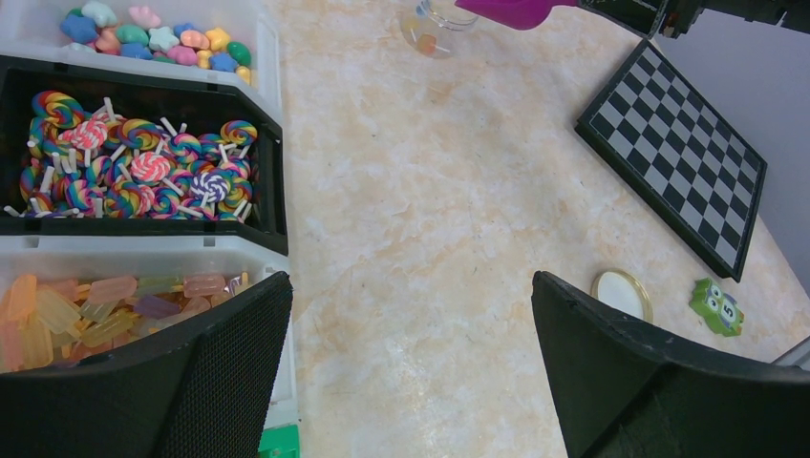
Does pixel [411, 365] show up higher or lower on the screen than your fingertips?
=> lower
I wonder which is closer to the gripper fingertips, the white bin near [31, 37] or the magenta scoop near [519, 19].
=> the white bin
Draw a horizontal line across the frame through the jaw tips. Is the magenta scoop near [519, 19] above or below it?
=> above
